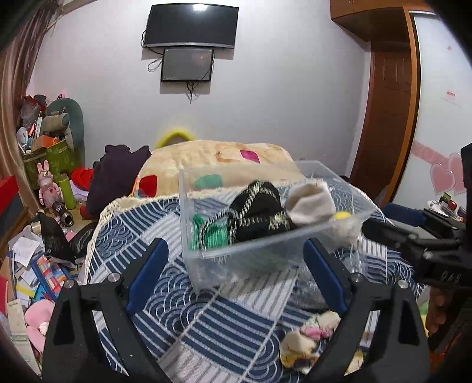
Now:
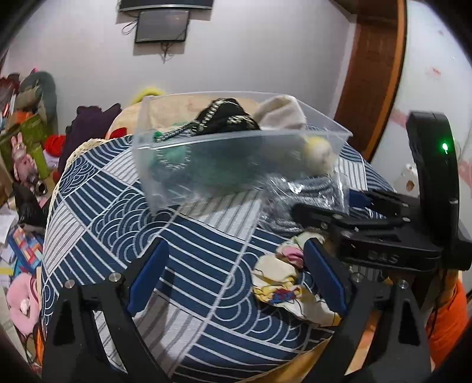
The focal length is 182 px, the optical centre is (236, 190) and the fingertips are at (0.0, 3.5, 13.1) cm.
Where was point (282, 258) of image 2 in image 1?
[304, 335]
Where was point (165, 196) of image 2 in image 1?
[208, 280]
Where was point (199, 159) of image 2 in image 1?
[239, 255]
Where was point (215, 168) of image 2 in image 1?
[253, 258]
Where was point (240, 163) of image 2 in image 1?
[275, 255]
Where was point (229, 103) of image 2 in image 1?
[265, 194]
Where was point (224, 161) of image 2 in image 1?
[262, 256]
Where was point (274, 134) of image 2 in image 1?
[307, 232]
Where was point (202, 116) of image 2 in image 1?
[239, 204]
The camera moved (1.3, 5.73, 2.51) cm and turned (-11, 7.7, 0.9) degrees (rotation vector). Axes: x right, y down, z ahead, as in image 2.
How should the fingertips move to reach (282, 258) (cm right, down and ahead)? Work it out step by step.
In image 1: (304, 335)
Lens distortion: too large to triangulate
Depth by eye ≈ 12.5 cm
Right of the camera ≈ 3.4 cm
Down from the camera ≈ 5.0 cm
Offset = (right, down, depth) - fingertips = (3.4, 5.0, 12.5) - (0.0, 3.5, 13.1) = (3.4, 1.5, -0.6) cm
Would the fingertips close on that exact spot? maybe
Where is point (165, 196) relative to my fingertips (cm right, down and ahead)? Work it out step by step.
In image 1: (208, 280)
Lens distortion: too large to triangulate
Depth by eye ≈ 15.8 cm
Right of the camera ≈ -6.5 cm
Down from the camera ≈ 0.6 cm
Offset = (right, down, depth) - fingertips = (-6.5, 0.6, 15.8) - (0.0, 3.5, 13.1) = (-6.5, -2.9, 2.7) cm
Would the fingertips close on that exact spot? no
